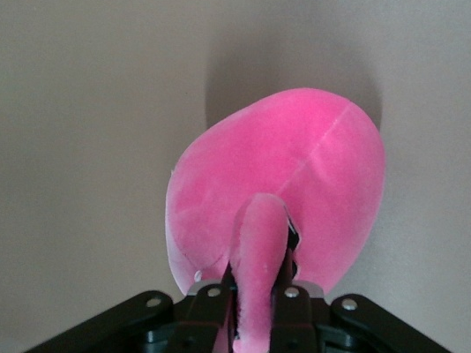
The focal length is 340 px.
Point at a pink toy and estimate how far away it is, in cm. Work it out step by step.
Location: (301, 153)
Edges: (183, 291), (365, 114)
Size in pixels = √((365 − 183)² + (291 − 114)²) = 254 px
Physical size ≈ 15.4 cm
Depth = focal length × physical size / size in pixels = 340 × 15.4 / 254 = 20.6 cm
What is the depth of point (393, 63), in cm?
26.6
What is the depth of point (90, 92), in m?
0.343
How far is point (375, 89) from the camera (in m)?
0.275
